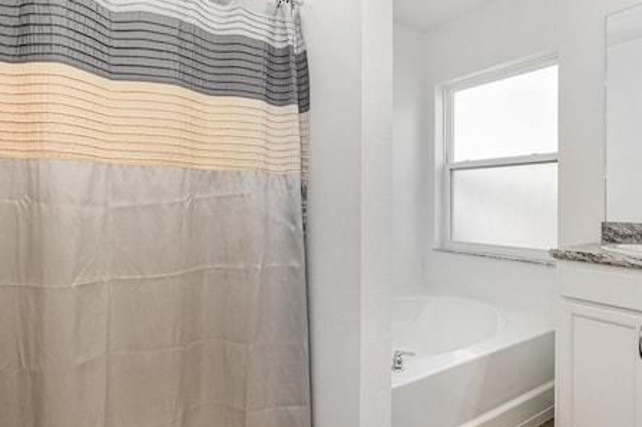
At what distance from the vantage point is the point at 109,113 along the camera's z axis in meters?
1.16

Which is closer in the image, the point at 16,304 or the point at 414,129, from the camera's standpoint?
the point at 16,304

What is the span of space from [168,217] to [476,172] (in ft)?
7.60

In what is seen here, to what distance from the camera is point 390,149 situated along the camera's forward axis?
131cm

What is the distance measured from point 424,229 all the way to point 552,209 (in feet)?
3.04

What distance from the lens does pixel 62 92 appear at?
1.08 m

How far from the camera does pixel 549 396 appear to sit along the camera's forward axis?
2.07 metres

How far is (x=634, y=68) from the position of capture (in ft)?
6.35

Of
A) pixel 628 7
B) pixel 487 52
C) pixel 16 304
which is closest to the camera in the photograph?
pixel 16 304

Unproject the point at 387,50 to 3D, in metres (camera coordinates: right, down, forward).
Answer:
(0.21, -0.52, 1.27)

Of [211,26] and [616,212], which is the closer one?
[211,26]

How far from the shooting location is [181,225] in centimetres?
127

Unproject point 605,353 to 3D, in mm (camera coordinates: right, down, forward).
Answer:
(1130, 553, 1567)

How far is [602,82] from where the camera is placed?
206 centimetres

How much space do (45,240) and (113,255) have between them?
163 mm

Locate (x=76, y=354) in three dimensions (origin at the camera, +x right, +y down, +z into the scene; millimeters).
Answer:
(-621, 360, 1103)

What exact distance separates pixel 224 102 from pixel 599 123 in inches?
77.0

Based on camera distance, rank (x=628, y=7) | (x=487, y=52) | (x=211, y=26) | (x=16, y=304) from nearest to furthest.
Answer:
1. (x=16, y=304)
2. (x=211, y=26)
3. (x=628, y=7)
4. (x=487, y=52)

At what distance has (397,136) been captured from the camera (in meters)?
2.94

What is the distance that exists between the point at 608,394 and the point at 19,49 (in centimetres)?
226

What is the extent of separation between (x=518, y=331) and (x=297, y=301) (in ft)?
4.33

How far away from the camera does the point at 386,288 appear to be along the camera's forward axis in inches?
51.2

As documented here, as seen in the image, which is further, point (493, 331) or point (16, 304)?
point (493, 331)
